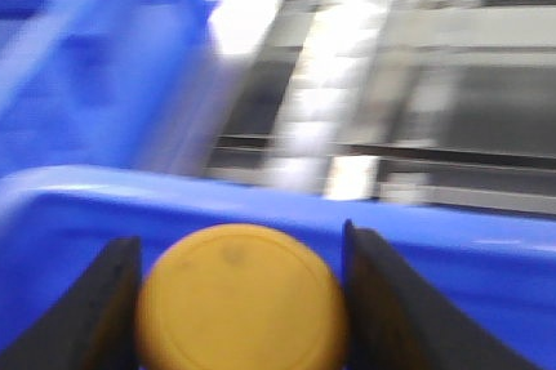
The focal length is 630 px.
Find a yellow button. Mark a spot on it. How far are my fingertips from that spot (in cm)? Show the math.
Where the fingertips would meet: pixel (245, 281), depth ~ 11.7 cm
Yellow button: pixel (243, 325), depth ~ 10.5 cm
Ahead = object depth - fingertip depth = 10.5 - 11.7 = -1.2 cm
Right of the fingertips ~ -0.1 cm
Down from the fingertips ~ 0.4 cm
Distance = sqrt(ahead**2 + right**2 + down**2) = sqrt((-1.2)**2 + (-0.1)**2 + 0.4**2) = 1.3 cm
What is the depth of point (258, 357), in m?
0.102
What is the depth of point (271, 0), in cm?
62.7
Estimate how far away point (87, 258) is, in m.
0.319
